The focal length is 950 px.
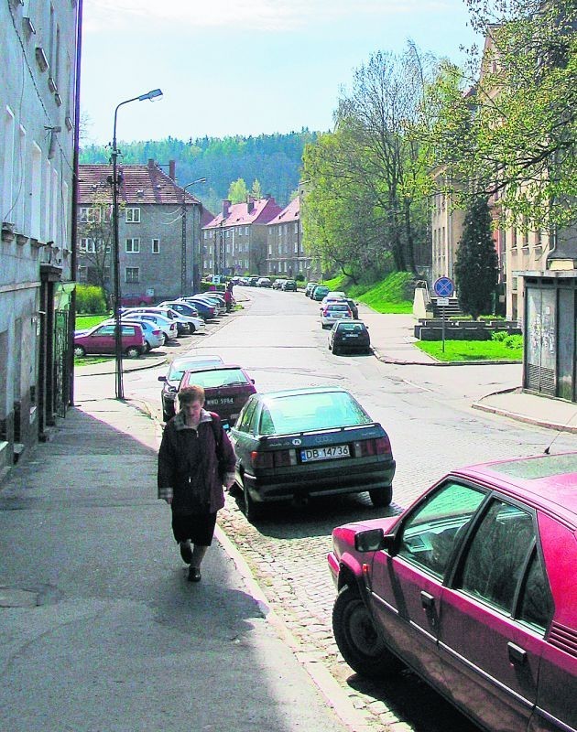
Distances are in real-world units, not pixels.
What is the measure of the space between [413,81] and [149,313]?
29707 millimetres

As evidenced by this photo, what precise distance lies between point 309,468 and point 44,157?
1055 cm

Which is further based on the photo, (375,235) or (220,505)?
(375,235)

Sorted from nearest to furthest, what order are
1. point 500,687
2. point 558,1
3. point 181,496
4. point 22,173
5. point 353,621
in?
1. point 500,687
2. point 353,621
3. point 181,496
4. point 22,173
5. point 558,1

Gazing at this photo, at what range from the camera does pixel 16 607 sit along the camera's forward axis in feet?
23.5

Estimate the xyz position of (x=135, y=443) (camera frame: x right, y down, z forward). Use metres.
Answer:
(-2.99, 1.51, 18.56)

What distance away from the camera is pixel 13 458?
1477cm

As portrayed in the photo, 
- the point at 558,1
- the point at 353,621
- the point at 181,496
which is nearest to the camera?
the point at 353,621

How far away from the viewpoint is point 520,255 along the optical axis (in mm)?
46188

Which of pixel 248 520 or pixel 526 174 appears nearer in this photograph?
pixel 248 520

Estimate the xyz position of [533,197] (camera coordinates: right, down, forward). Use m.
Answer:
(6.97, -4.81, 27.06)

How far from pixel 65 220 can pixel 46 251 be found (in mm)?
5260

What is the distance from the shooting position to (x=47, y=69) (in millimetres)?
18047

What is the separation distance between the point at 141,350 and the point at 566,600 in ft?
128

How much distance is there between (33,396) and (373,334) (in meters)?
32.3

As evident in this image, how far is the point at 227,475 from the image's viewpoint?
25.7 feet

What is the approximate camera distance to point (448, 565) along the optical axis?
4.68 meters

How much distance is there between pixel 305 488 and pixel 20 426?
683 cm

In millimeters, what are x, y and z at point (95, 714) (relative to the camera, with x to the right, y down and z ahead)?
(-1021, 1846, 5039)

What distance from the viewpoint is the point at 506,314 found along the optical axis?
159 feet

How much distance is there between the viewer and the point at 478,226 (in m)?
52.5

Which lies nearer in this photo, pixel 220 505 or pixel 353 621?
pixel 353 621

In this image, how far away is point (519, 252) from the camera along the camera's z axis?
4634 centimetres
